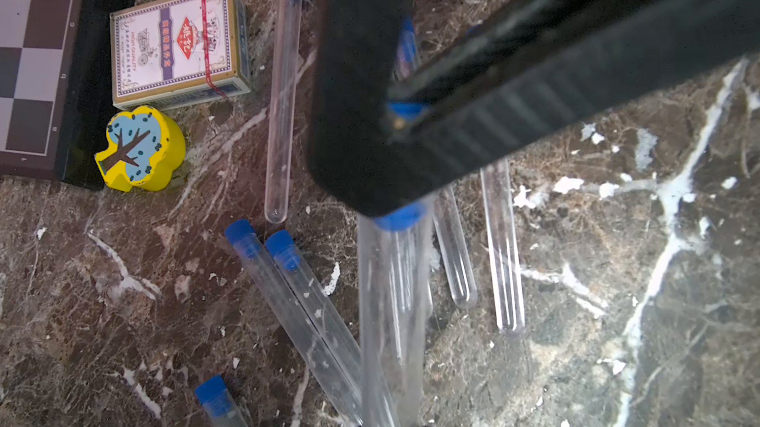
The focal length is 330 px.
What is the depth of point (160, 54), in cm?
21.2
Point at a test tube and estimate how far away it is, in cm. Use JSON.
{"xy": [213, 395], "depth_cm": 19.9}
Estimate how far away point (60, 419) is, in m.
0.228
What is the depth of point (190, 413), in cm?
21.3
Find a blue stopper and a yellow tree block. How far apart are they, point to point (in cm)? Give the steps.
Blue stopper: at (279, 244), depth ≈ 19.7 cm
Yellow tree block: at (140, 159), depth ≈ 21.4 cm
Gap across the image ≈ 10.7 cm
Depth gap = 21.4 − 19.7 = 1.7 cm
Total distance = √(gap across the image² + depth gap²) = √(10.7² + 1.7²) = 10.8 cm
